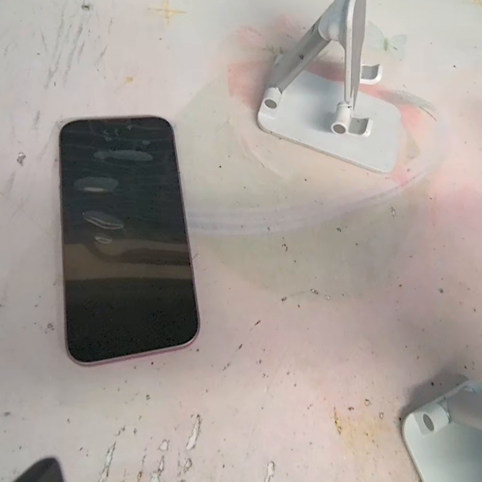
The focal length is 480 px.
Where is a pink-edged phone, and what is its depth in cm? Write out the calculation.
Pixel: (125, 241)
Opposite edges: (120, 117), (133, 356)
Span in the image = sqrt((133 - 120)^2 + (356 - 117)^2) = 239 px
True span ≈ 14.7 cm
Depth = focal length * true span / span in the image = 480 * 14.7 / 239 = 29.5 cm
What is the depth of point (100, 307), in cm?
27.2
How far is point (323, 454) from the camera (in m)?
0.273
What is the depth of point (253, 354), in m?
0.288
